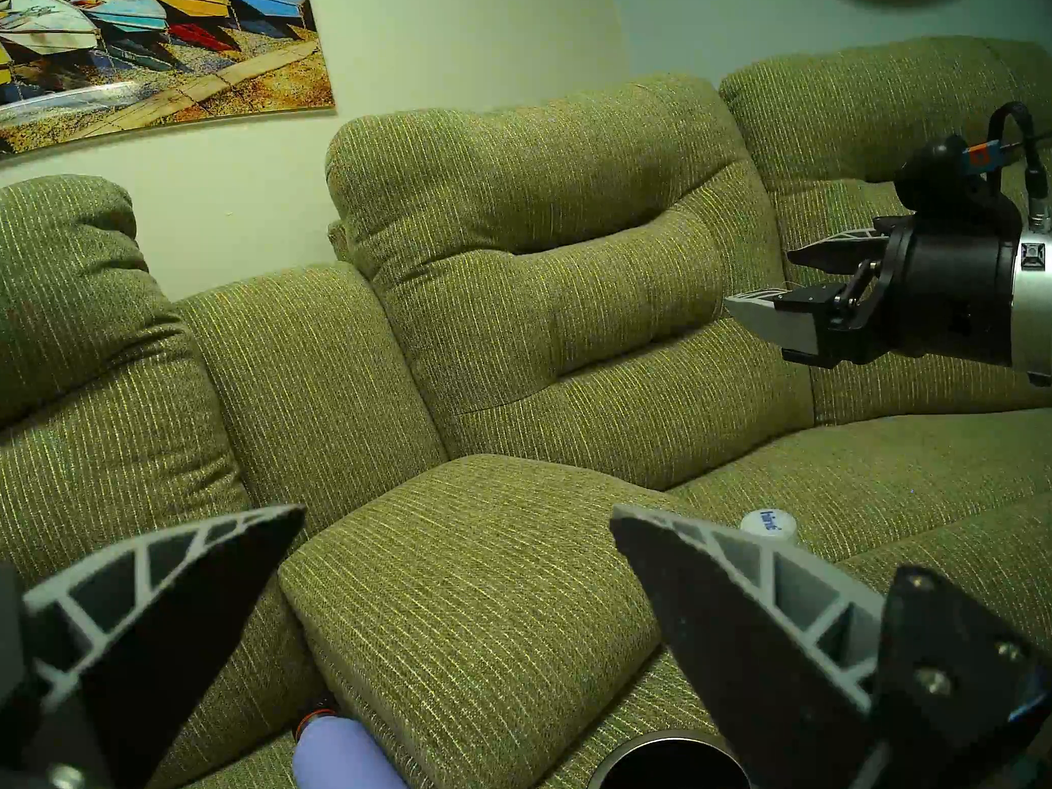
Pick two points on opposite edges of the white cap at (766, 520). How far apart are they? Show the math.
True span ≈ 3.3 cm
Edges: (743, 517), (797, 526)
Span in the image = √((797 − 743)² + (526 − 517)²) = 55 px
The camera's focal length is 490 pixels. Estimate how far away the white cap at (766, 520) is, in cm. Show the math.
Distance from the camera = focal length × true span ÷ span in the image = 490 × 3.3 ÷ 55 = 29.4 cm
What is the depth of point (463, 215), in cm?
70.1
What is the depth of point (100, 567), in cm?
6.9
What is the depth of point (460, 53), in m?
1.17
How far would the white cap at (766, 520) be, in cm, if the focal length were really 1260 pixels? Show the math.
Distance from the camera = focal length × true span ÷ span in the image = 1260 × 3.3 ÷ 55 = 75.6 cm
